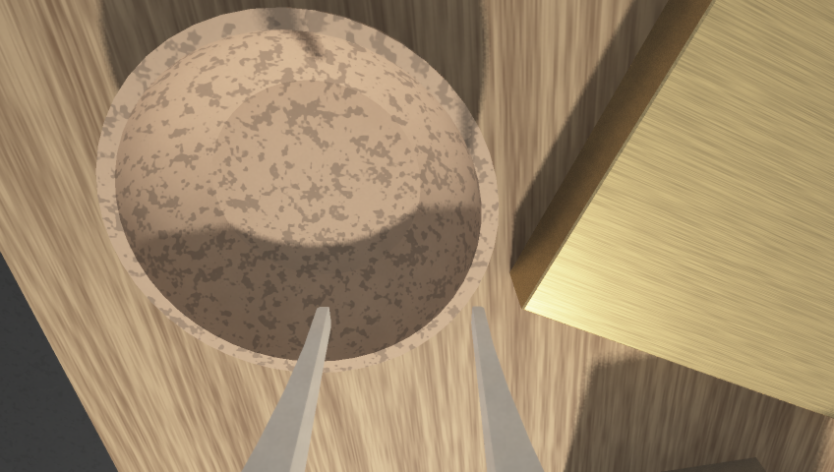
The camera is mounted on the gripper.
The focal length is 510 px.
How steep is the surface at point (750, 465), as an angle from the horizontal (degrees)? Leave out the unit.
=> 90
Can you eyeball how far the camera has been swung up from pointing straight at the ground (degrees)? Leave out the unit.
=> 27
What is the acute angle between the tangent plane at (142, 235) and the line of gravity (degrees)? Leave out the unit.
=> 11
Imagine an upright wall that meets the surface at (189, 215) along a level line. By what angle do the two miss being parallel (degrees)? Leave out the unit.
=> 46
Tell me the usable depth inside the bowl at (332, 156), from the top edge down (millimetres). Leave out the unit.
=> 21
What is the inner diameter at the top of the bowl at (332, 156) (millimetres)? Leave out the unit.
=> 80
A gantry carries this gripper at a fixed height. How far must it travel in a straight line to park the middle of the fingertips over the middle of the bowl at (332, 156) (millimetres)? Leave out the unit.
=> 24
